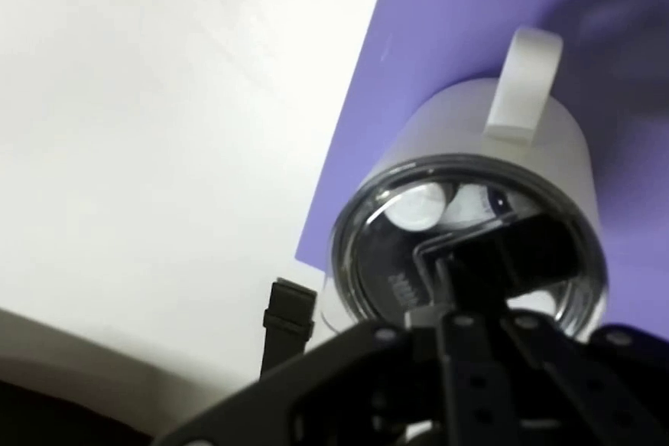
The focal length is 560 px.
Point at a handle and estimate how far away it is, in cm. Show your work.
Position in the image: (523, 83)
Endpoints: (508, 140), (541, 30)
Size in the image = √((541 - 508)² + (140 - 30)²) = 115 px
True size ≈ 3.4 cm
Depth = focal length × true size / size in the image = 560 × 3.4 / 115 = 16.6 cm
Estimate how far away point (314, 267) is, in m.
0.318
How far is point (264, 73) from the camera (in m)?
0.270
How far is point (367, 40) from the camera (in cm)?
24.8
